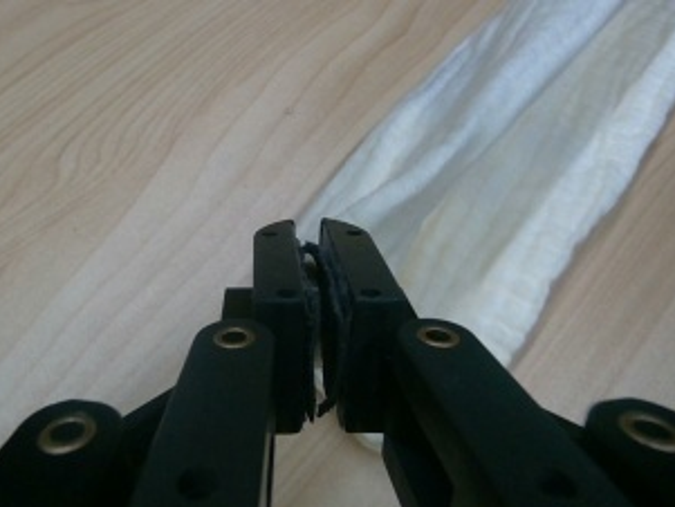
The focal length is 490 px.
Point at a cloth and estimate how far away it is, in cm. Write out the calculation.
Pixel: (485, 173)
Endpoints: (445, 63), (627, 187)
Span in the image = sqrt((627 - 445)^2 + (187 - 63)^2) = 220 px
Real span: about 8.8 cm
Depth = focal length * real span / span in the image = 490 * 8.8 / 220 = 19.6 cm
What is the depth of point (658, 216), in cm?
18.0
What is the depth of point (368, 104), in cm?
20.3
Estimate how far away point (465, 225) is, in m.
0.18
